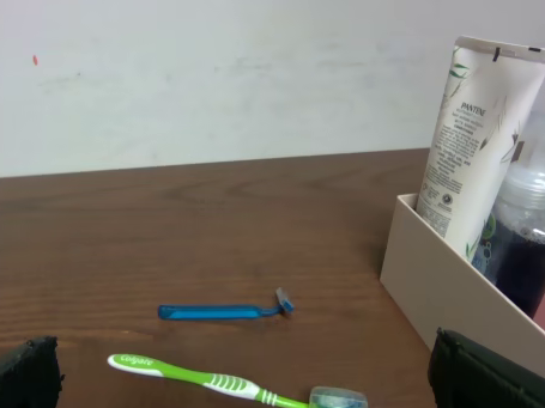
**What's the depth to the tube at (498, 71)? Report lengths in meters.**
around 0.235 meters

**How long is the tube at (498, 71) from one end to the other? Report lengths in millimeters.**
around 128 millimeters

